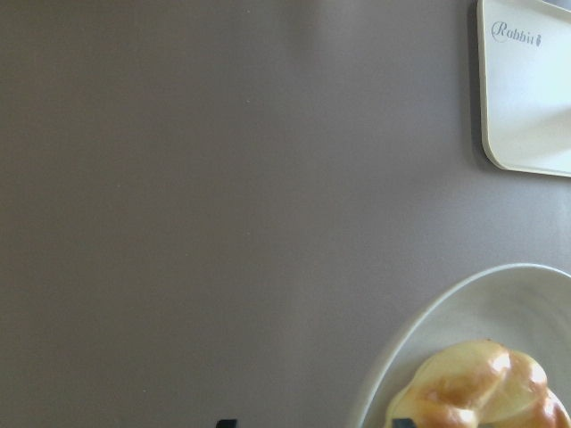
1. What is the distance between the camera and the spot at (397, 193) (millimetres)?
416 mm
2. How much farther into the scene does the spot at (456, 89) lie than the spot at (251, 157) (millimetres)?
101 mm
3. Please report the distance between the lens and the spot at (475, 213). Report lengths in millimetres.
455 mm
